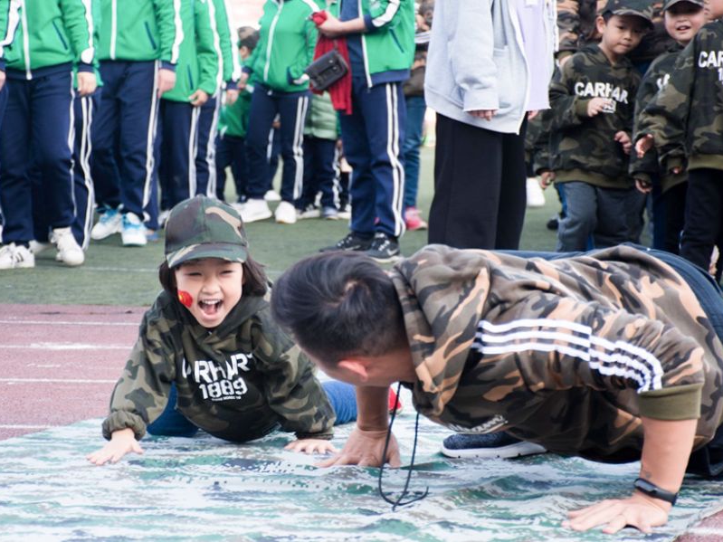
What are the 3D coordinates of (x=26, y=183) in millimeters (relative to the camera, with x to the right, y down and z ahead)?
(-2027, -532, 15611)

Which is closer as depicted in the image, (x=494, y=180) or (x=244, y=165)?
(x=494, y=180)

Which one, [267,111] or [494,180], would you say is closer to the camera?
[494,180]

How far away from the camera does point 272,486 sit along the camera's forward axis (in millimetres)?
6460

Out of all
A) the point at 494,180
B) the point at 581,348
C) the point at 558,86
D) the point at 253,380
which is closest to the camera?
the point at 581,348

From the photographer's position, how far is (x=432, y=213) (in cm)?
1069

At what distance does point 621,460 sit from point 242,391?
4.70 ft

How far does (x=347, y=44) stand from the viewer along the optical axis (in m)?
15.6

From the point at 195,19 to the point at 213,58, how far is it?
328 mm

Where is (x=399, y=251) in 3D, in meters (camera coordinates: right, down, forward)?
(0.24, -0.12, 16.63)

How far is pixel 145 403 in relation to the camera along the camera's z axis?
278 inches

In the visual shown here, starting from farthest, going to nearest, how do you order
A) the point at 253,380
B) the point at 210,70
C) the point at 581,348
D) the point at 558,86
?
the point at 210,70, the point at 558,86, the point at 253,380, the point at 581,348

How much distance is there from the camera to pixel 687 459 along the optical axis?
17.9ft

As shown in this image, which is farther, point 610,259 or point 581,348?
point 610,259

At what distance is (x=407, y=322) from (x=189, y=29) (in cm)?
1473

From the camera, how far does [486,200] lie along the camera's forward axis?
10410mm

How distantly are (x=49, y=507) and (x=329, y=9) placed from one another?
14.3 meters

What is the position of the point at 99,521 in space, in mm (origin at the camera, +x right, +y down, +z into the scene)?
(-582, 558, 5738)

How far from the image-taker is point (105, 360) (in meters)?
10.9

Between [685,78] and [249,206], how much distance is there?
36.0ft

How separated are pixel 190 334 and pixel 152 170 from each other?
456 inches

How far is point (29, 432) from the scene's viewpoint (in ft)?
27.7

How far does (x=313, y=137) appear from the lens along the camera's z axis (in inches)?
916
